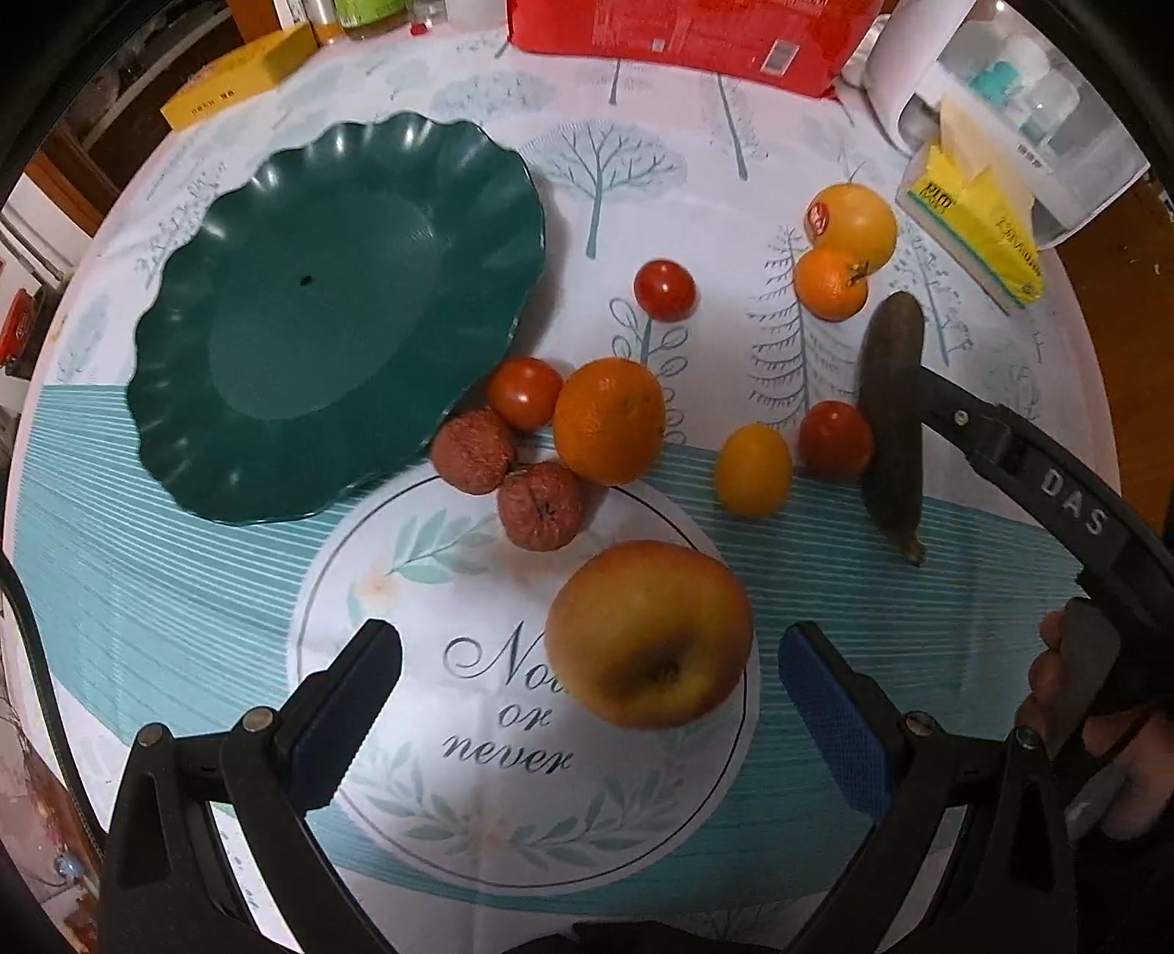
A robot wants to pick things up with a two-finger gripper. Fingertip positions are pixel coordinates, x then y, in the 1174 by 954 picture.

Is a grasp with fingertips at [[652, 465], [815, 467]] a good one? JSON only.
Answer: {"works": false, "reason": "blocked"}

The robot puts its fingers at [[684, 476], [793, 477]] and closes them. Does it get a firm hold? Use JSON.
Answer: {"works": true}

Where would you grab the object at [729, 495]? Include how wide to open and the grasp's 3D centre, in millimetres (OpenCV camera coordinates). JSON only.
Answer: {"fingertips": [[673, 456], [802, 511]], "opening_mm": 62, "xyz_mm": [64, -5, 177]}

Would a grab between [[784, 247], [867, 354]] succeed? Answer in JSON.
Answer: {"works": false, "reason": "blocked"}

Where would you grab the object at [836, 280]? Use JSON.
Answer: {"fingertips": [[803, 244], [828, 341]]}

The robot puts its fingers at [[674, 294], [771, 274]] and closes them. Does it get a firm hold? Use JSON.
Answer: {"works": false, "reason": "finger_hits_object"}

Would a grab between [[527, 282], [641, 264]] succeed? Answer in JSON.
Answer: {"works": false, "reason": "slips"}

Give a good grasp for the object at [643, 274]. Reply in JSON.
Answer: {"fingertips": [[608, 280], [712, 321]]}

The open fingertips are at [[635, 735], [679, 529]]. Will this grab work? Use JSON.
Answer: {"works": true}

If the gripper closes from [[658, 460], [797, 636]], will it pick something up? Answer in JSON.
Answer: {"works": false, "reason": "slips"}

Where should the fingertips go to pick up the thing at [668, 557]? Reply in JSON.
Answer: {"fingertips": [[565, 722], [717, 534]]}

